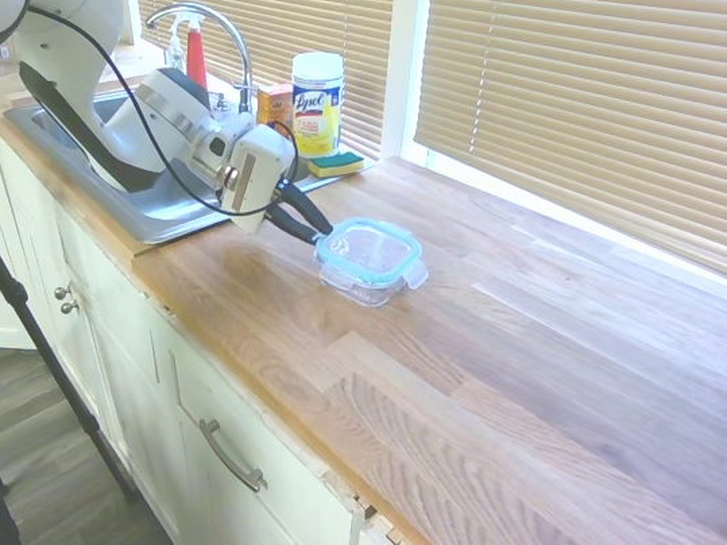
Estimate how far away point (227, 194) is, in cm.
82.9
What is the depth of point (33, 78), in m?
0.537
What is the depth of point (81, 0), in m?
0.488
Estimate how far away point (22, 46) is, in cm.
51.9
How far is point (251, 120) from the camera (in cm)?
75.4
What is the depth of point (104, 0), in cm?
51.3
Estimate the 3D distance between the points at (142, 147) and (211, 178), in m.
0.124
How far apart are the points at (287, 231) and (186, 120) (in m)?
0.223
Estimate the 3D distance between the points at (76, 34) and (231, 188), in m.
0.345
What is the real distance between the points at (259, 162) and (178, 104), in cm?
13.2
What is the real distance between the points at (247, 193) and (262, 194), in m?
0.031
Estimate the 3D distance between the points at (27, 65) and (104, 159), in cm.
15.0
